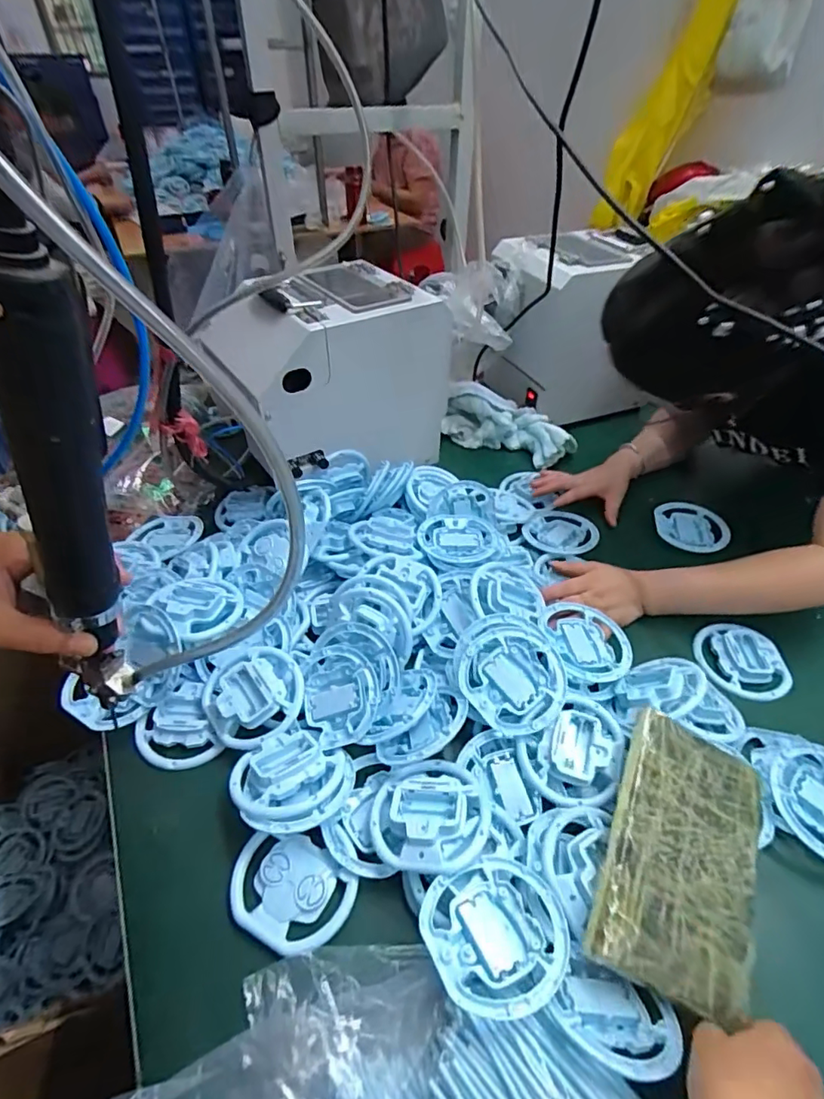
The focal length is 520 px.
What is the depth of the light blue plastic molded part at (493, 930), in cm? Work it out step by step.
Edges: (493, 859), (493, 1020)
Real size ≈ 11.8 cm
Size in pixels = 1020 - 859 = 161 px
Distance from the camera = focal length × real size / size in pixels = 520 × 11.8 / 161 = 38.1 cm
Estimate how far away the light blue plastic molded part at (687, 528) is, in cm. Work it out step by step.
Edges: (652, 514), (731, 540)
Real size ≈ 12.2 cm
Size in pixels = √((731 - 652)² + (540 - 514)²) = 83 px
Distance from the camera = focal length × real size / size in pixels = 520 × 12.2 / 83 = 76.4 cm
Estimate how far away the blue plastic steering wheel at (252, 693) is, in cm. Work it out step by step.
Edges: (208, 722), (300, 668)
Real size ≈ 11.0 cm
Size in pixels = √((300 - 208)² + (722 - 668)²) = 107 px
Distance from the camera = focal length × real size / size in pixels = 520 × 11.0 / 107 = 53.5 cm
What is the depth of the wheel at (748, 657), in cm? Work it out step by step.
Edges: (695, 635), (790, 690)
Real size ≈ 13.0 cm
Size in pixels = √((790 - 695)² + (690 - 635)²) = 110 px
Distance from the camera = focal length × real size / size in pixels = 520 × 13.0 / 110 = 61.5 cm
